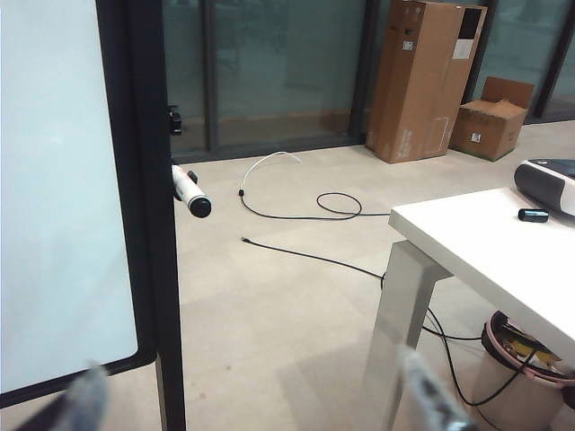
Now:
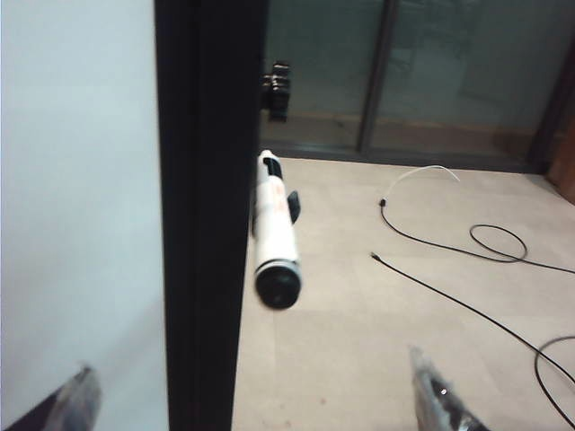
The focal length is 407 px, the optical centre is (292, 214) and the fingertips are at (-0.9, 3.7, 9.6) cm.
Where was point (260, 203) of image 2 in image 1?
[175, 177]
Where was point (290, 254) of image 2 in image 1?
[203, 193]
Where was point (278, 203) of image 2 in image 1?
[184, 176]
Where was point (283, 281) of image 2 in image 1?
[203, 203]
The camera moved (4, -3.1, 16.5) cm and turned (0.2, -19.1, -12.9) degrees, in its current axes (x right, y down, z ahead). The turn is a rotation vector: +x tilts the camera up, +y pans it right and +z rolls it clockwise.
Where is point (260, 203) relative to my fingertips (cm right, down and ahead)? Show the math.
Same point in image 1: (175, 177)
Lens distortion: small
Without the rotation = (175, 177) rotated by (-0.2, 19.1, 12.9) degrees = (323, 170)
Shift in x = 323 - 260 = 63 px
Pixels from centre = 323 - 292 = 31 px
Depth = (focal length · move right - pixels from centre · move ahead) / shift = (407 · 4 - 31 · 16.5) / 63 = (1628 - 511.5) / 63 = 1116.5 / 63 = 17.7 cm
Right of the camera = (x - centre x) · depth / focal length = (260 - 292) · 17.7 / 407 = -1.4 cm
Down from the camera = (y - centre y) · depth / focal length = (203 - 214) · 17.7 / 407 = -0.5 cm
From the fingertips = (right, down, depth) - fingertips = (-1.4, -0.5, 17.7) - (-0.9, 3.7, 9.6) = (-0.5, -4.2, 8.1) cm
Between the fingers? no
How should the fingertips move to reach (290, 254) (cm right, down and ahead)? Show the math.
Same point in image 1: (203, 193)
Lens distortion: small
Without the rotation = (203, 193) rotated by (-0.2, 19.1, 12.9) degrees = (346, 191)
Shift in y = 191 - 254 = -63 px
Pixels from centre = 191 - 214 = -23 px
Depth = (focal length · move down - pixels from centre · move ahead) / shift = (407 · (-3.1) - (-23) · 16.5) / (-63) = (-1261.7 - (-379.5)) / (-63) = -882.2 / (-63) = 14.0 cm
Right of the camera = (x - centre x) · depth / focal length = (290 - 292) · 14.0 / 407 = -0.1 cm
Down from the camera = (y - centre y) · depth / focal length = (254 - 214) · 14.0 / 407 = 1.4 cm
From the fingertips = (right, down, depth) - fingertips = (-0.1, 1.4, 14.0) - (-0.9, 3.7, 9.6) = (0.8, -2.3, 4.4) cm
Between the fingers? no
